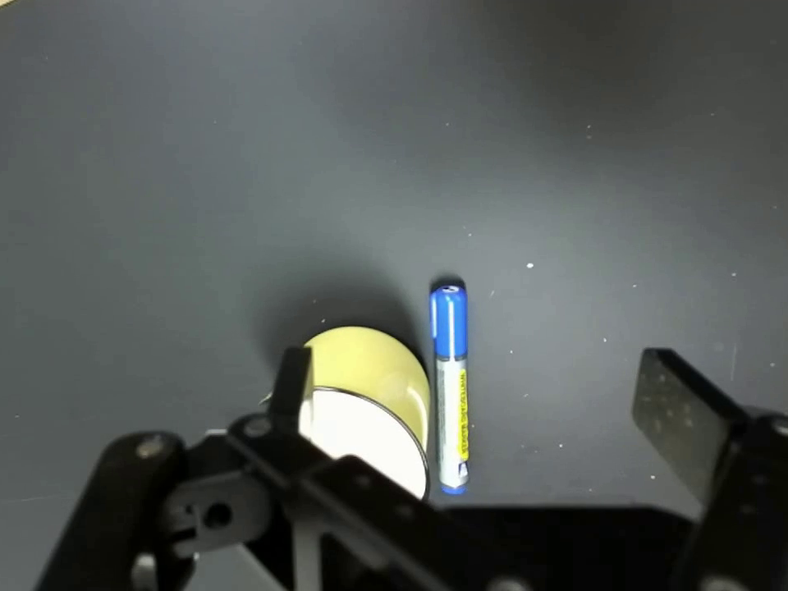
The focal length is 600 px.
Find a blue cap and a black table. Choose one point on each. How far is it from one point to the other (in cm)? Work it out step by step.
Blue cap: pixel (451, 325), depth ≈ 33.6 cm
Black table: pixel (107, 205), depth ≈ 35.1 cm
Offset across the image ≈ 20.9 cm
Depth offset = 35.1 − 33.6 = 1.5 cm
Straight-line distance = √(offset across the image² + depth offset²) = √(20.9² + 1.5²) = 21.0 cm
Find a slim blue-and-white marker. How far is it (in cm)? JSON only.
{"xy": [452, 390], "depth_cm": 34.8}
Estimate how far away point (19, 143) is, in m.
0.343
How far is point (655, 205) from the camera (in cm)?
30.8
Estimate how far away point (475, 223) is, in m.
0.325
